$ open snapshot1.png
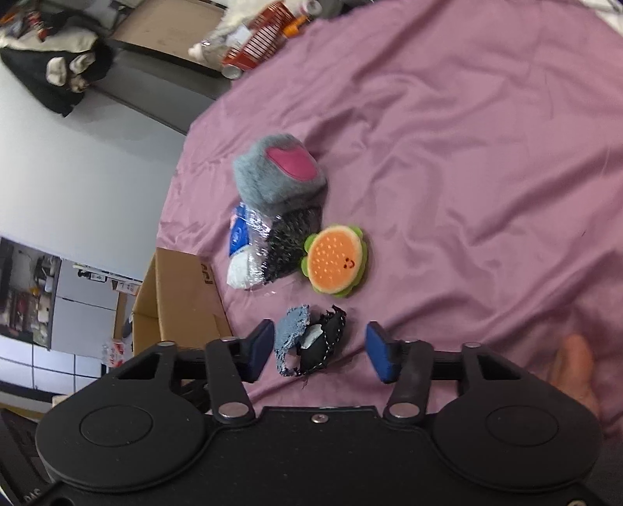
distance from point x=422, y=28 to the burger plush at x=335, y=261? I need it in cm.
About 30.5 centimeters apart.
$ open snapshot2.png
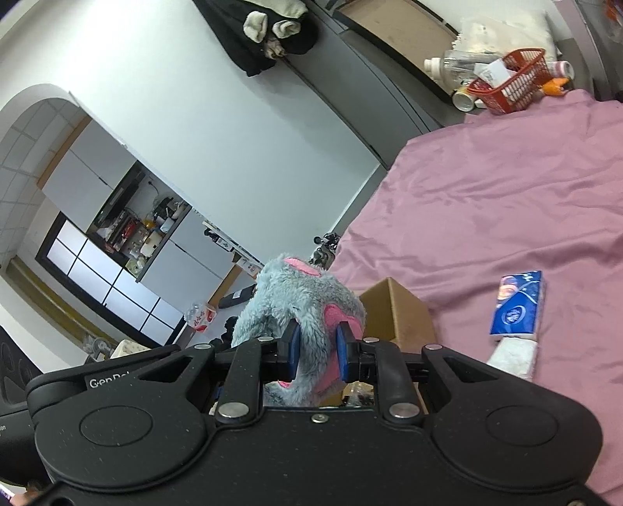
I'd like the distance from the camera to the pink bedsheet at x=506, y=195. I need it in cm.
34.2 centimeters.
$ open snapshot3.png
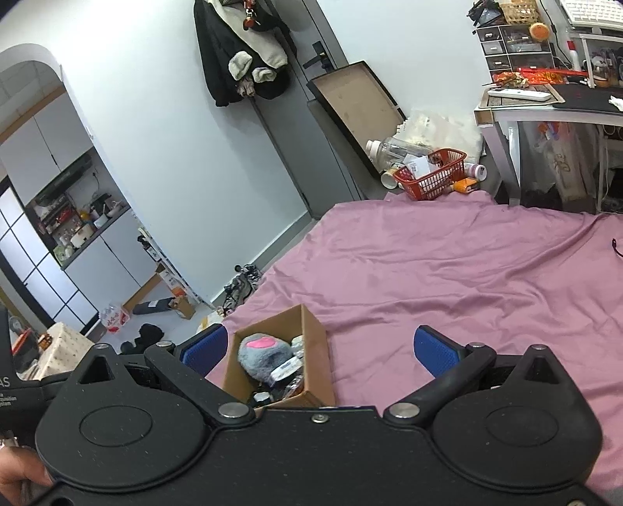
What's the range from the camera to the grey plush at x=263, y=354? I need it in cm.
Its depth is about 44.6 centimeters.
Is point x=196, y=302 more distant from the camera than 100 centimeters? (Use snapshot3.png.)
Yes
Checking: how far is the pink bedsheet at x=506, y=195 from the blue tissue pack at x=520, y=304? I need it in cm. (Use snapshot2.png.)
Around 19.0 centimeters.
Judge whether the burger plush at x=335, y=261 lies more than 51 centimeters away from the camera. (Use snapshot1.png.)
No
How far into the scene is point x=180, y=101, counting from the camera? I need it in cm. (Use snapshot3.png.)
Somewhere near 126.4 centimeters.
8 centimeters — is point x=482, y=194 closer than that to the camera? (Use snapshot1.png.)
No
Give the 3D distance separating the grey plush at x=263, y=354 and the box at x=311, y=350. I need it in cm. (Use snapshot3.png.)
About 9.2 centimeters.
